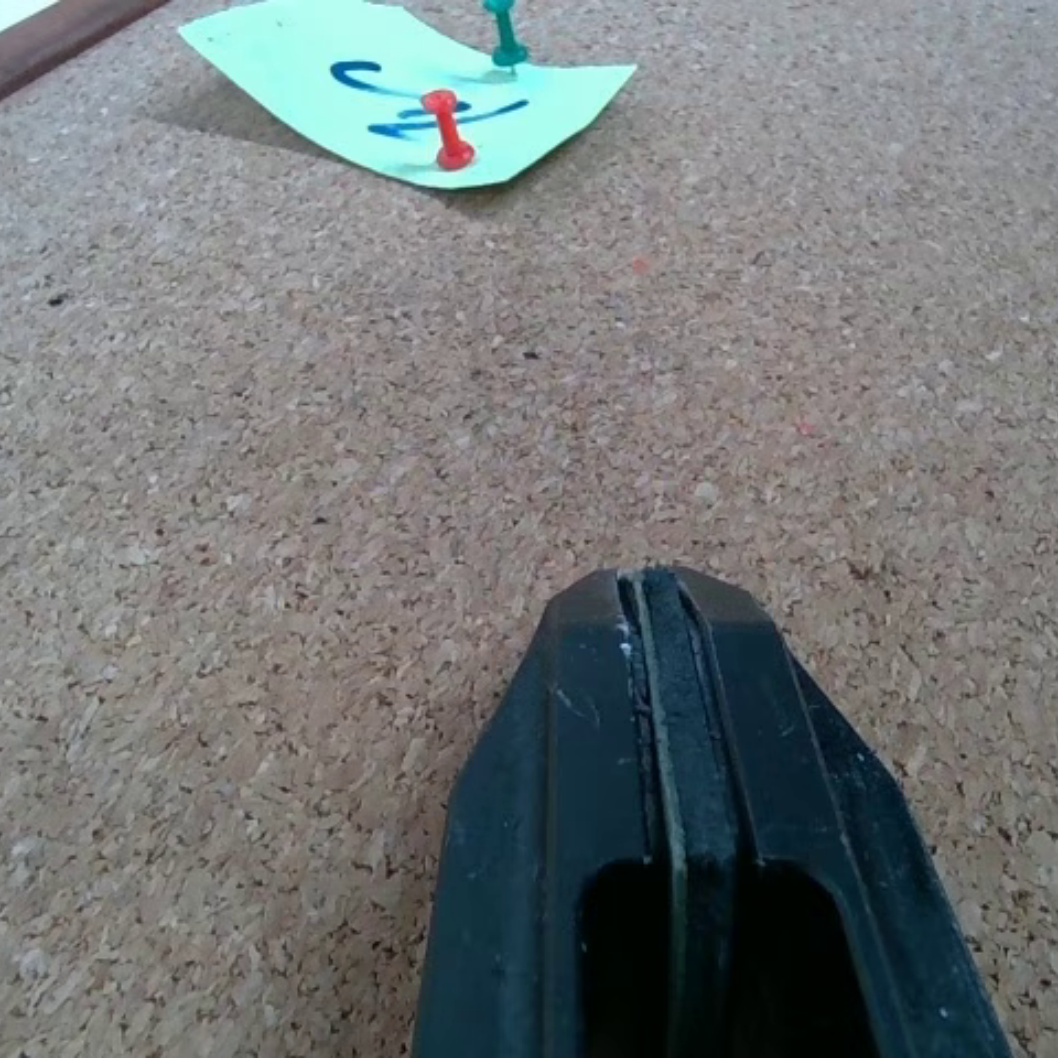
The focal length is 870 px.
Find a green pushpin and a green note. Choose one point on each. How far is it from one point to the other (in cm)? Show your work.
Green pushpin: pixel (510, 54), depth ~ 18.5 cm
Green note: pixel (344, 71), depth ~ 18.3 cm
Gap across the image ~ 3.5 cm
Depth gap = 18.5 - 18.3 = 0.2 cm
Total distance = sqrt(gap across the image**2 + depth gap**2) = sqrt(3.5**2 + 0.2**2) = 3.5 cm
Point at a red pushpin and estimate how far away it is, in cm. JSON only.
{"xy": [457, 153], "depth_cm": 16.3}
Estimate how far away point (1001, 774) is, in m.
0.10
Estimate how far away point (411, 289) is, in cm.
14.5
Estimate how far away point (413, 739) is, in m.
0.10
